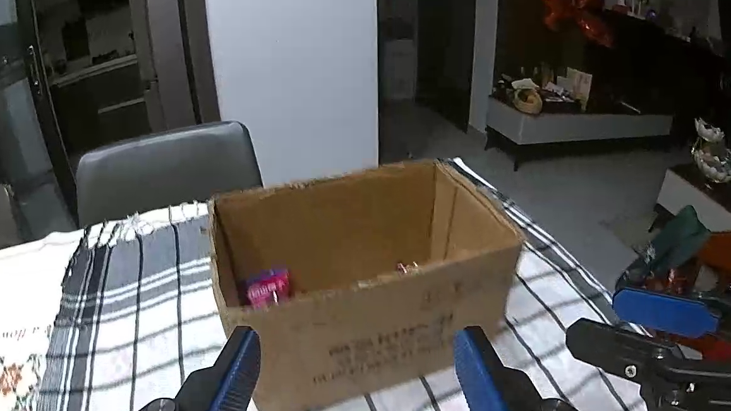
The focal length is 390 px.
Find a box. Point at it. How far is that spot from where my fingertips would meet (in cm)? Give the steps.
Where the fingertips would meet: at (356, 335), depth ~ 13.1 cm
Box: at (360, 327), depth ~ 27.1 cm
Forward = object depth - fingertip depth = 27.1 - 13.1 = 14.0 cm
Right of the fingertips ~ 0.2 cm
Down from the fingertips ~ 3.2 cm
Total distance = sqrt(forward**2 + right**2 + down**2) = sqrt(14.0**2 + 0.2**2 + 3.2**2) = 14.4 cm
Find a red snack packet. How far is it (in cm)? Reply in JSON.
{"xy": [272, 288], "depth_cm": 38.9}
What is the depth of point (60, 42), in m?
2.48
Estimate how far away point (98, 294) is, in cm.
45.2
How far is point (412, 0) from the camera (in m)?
3.10
